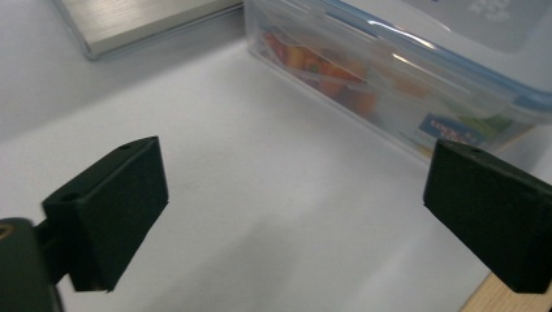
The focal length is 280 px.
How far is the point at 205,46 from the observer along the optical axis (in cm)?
22.9

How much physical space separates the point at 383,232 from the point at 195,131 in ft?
0.41

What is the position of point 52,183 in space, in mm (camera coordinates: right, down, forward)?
(-124, 15, 156)

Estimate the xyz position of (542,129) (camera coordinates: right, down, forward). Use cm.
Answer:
(18.0, -1.8, 19.0)

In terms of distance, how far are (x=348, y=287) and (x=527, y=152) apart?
15.0 cm

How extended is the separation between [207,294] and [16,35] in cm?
26.3

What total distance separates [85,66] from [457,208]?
9.85 inches

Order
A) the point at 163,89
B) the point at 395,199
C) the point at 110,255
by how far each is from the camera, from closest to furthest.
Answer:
the point at 110,255 < the point at 395,199 < the point at 163,89

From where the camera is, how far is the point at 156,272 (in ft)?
0.43

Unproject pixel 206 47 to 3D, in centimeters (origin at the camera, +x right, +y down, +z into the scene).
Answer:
(-5.7, -8.8, 22.8)

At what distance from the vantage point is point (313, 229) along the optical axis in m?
0.14

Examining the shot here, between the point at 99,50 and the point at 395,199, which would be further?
the point at 99,50

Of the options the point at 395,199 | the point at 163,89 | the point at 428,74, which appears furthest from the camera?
the point at 163,89

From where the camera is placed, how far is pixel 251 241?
14.1 cm

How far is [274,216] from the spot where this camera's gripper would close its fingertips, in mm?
49

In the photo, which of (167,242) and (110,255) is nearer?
(110,255)

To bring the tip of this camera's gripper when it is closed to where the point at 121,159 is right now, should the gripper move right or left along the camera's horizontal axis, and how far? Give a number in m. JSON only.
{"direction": "left", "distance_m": 0.051}

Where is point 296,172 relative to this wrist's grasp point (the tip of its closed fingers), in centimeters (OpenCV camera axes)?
(0.2, 0.7, 5.3)

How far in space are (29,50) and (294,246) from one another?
0.832 feet

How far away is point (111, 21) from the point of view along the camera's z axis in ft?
0.73

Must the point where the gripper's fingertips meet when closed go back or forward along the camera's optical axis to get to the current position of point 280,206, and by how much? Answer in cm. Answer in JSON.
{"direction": "forward", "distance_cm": 4.1}

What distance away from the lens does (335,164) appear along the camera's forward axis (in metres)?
0.17

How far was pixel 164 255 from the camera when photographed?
13.6 centimetres

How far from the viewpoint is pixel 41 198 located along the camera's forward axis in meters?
0.15

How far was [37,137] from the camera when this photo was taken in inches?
6.85

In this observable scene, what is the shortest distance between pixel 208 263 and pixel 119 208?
75mm

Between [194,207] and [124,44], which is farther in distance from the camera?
[124,44]
